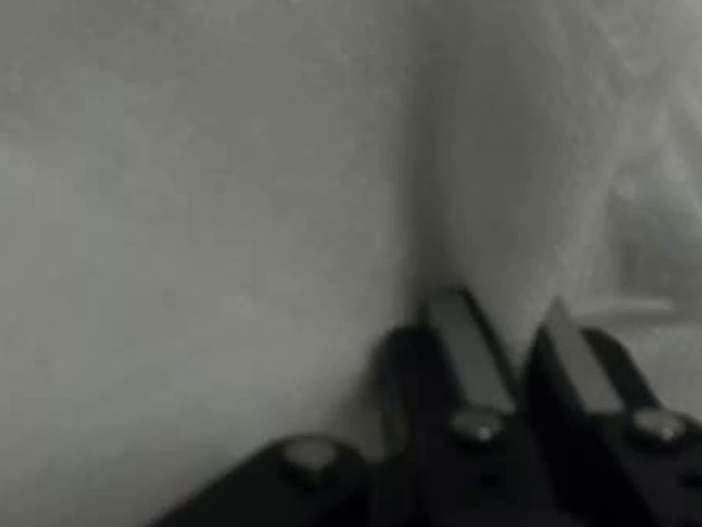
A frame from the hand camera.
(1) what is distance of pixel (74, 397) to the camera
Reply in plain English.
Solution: Roughly 17 cm from the viewpoint.
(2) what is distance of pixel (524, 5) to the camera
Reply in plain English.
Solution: Roughly 16 cm from the viewpoint.
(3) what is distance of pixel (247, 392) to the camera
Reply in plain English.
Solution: Roughly 17 cm from the viewpoint.
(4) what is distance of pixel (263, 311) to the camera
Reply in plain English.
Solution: Roughly 17 cm from the viewpoint.
